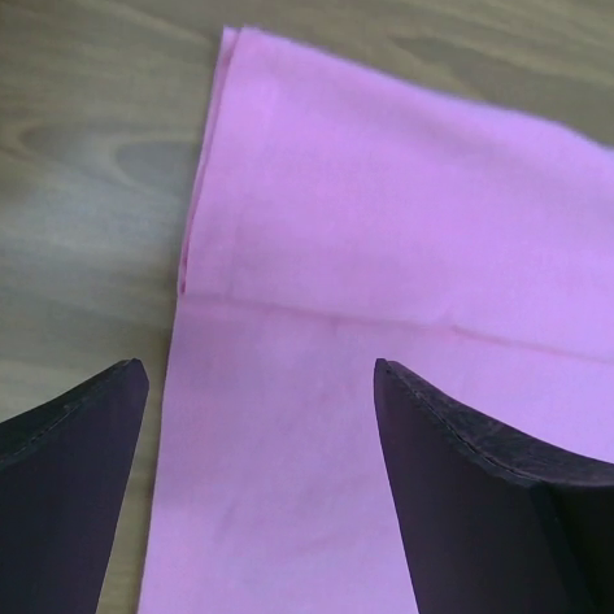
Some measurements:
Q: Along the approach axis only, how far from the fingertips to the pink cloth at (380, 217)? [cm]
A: 9.2cm.
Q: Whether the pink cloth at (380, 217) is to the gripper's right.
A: Yes.
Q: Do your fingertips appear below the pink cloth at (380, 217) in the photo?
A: Yes.
